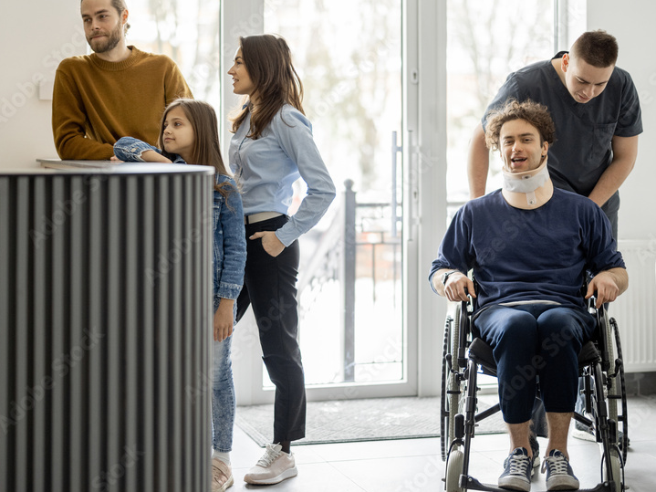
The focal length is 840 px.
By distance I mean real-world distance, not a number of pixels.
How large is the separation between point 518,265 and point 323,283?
1430 millimetres

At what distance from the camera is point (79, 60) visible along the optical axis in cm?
263

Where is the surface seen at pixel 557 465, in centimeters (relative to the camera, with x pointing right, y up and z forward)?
(60, -57, 224)

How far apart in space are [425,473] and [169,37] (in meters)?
2.04

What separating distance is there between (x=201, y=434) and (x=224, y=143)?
2.64 metres

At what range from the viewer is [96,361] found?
3.08 feet

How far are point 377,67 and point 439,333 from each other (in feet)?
4.09

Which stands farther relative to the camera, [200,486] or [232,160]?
[232,160]

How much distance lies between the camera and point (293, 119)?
8.42ft

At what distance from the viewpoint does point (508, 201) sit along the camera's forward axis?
100 inches

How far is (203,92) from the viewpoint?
140 inches

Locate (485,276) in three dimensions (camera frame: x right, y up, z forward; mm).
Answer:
(472, -90, 2536)

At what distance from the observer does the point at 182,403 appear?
1.00 meters

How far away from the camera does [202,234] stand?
103 cm

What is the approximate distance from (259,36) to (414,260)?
5.30 ft

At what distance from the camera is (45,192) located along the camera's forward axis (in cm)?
91

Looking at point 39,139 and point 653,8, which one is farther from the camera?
point 653,8

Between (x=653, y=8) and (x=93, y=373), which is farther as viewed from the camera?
(x=653, y=8)

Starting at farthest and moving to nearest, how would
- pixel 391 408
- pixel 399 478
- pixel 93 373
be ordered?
pixel 391 408
pixel 399 478
pixel 93 373

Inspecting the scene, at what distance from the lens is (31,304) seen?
919 mm

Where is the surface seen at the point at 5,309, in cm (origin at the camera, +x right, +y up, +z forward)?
(-36, -7, 91)

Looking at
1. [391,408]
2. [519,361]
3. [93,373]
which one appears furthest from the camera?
[391,408]

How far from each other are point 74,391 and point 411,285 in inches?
119
